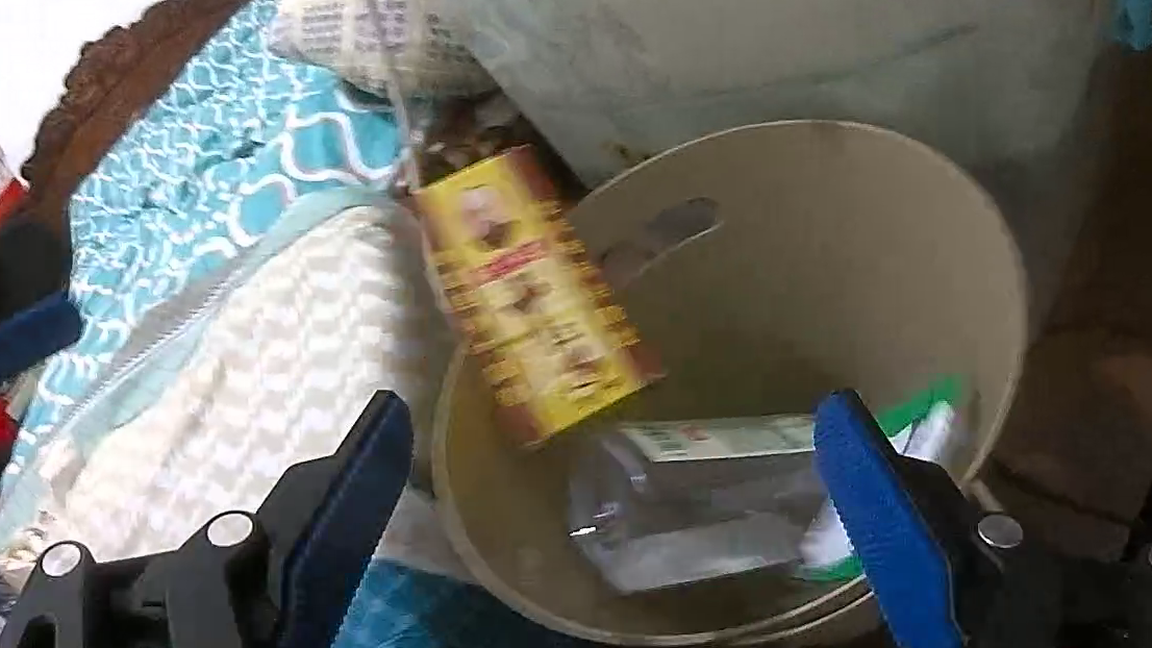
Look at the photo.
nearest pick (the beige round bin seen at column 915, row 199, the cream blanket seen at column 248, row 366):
the beige round bin
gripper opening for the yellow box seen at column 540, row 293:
63 mm
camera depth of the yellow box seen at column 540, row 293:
260 mm
